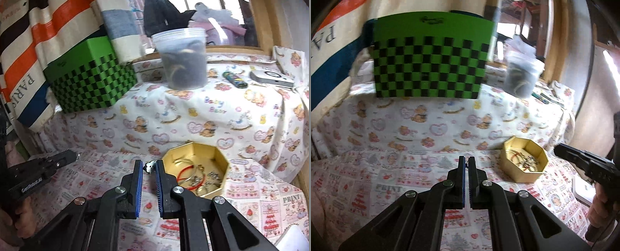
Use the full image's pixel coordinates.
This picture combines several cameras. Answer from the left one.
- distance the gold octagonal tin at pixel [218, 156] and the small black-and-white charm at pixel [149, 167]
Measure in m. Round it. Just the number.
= 0.16
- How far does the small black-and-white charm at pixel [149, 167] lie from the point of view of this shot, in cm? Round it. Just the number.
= 13
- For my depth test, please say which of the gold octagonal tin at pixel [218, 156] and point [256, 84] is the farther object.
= gold octagonal tin at pixel [218, 156]
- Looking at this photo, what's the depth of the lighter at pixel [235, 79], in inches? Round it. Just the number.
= 8
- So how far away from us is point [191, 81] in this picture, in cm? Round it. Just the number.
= 21
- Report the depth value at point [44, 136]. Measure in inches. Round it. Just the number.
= 19
